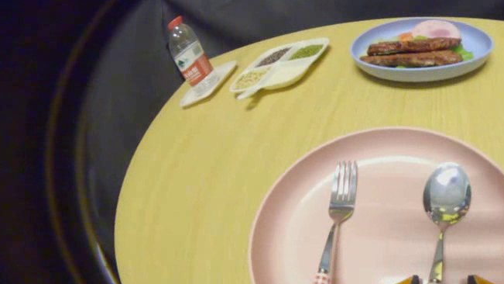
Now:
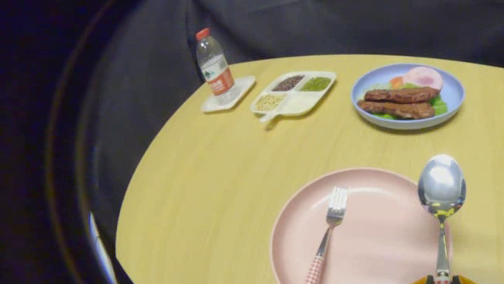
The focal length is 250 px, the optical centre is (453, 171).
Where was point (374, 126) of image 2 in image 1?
[384, 82]
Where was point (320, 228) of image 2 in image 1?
[322, 226]
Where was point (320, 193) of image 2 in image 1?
[323, 170]
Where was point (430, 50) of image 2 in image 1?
[433, 11]
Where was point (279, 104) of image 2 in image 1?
[262, 78]
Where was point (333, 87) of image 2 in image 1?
[326, 52]
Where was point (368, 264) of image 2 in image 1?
[406, 272]
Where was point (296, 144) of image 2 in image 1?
[285, 117]
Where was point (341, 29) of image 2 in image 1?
[331, 1]
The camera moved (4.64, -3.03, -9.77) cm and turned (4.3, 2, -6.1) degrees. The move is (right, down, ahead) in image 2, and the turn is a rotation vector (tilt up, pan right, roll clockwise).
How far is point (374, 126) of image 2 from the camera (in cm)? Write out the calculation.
In image 1: (384, 82)
Lens distortion: too large to triangulate
Depth by eye ≈ 39.9 cm
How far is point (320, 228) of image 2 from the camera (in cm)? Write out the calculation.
In image 1: (322, 226)
Lens distortion: too large to triangulate
Depth by eye ≈ 26.1 cm
